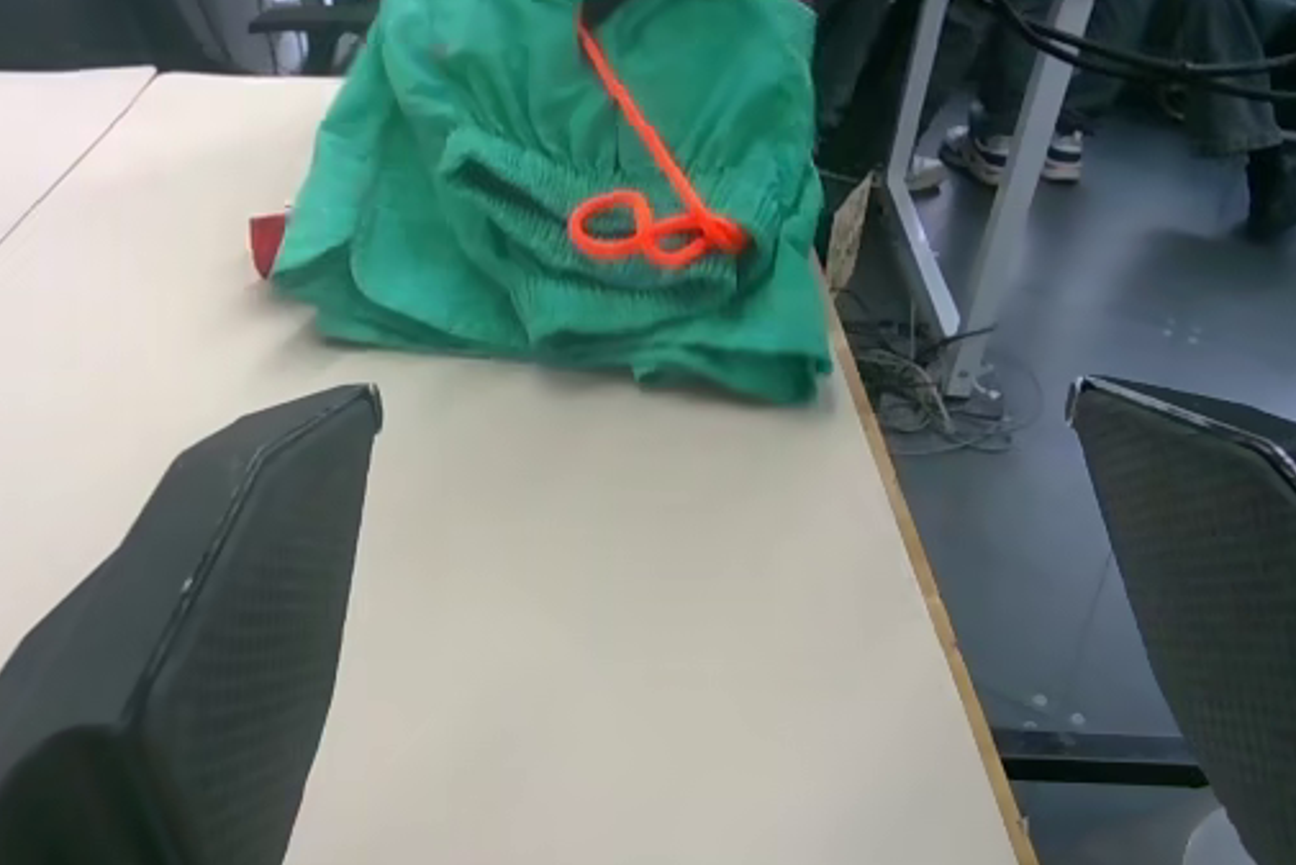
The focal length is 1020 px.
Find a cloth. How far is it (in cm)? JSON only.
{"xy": [473, 127], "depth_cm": 42.4}
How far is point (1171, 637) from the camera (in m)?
0.085
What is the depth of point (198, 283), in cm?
46.2
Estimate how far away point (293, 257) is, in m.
0.418
